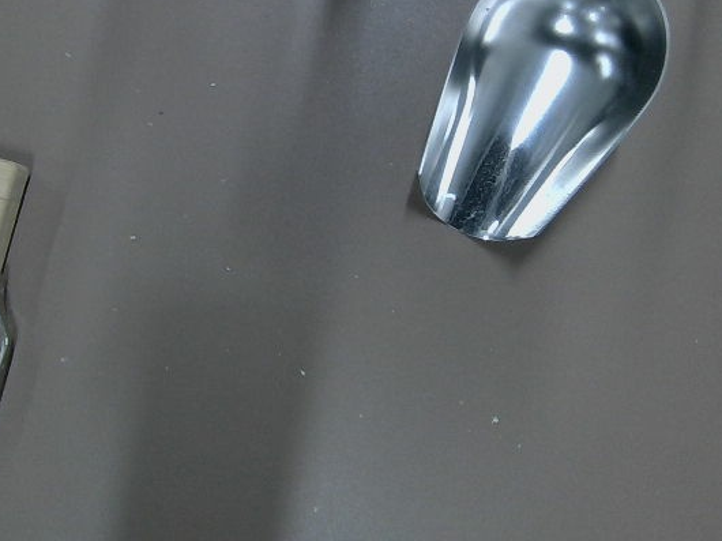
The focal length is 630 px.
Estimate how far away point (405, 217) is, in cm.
34.2
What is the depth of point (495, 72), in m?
0.316
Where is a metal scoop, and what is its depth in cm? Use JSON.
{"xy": [544, 119], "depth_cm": 31.4}
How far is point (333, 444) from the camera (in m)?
0.330
